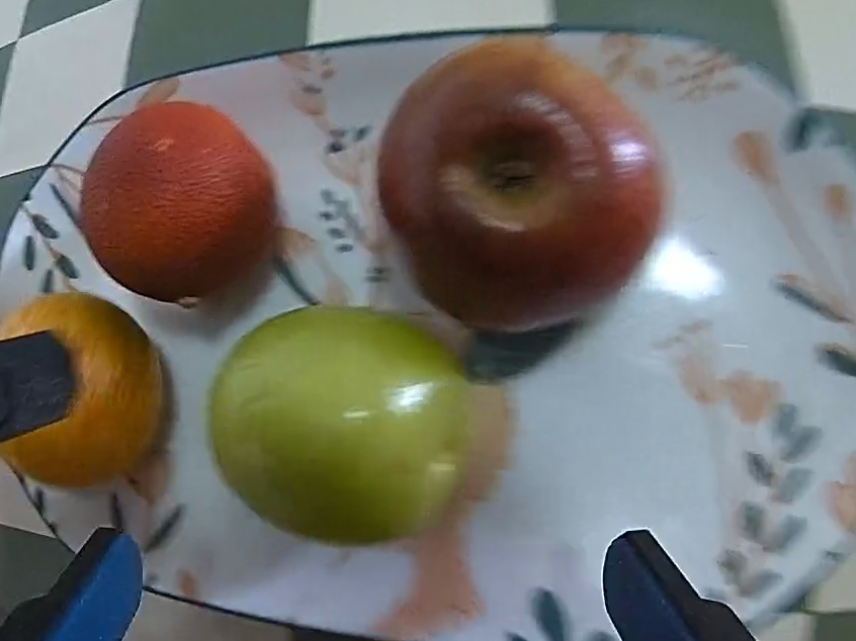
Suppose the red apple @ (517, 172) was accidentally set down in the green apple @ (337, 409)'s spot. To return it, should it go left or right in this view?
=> right
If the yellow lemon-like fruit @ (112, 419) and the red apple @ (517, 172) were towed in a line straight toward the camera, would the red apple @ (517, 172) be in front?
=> yes
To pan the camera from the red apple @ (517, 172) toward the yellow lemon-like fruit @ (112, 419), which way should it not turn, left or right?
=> right
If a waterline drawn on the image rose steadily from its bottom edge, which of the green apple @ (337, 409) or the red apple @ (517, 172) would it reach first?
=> the green apple
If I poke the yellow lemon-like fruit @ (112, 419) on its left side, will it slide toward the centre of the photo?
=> yes
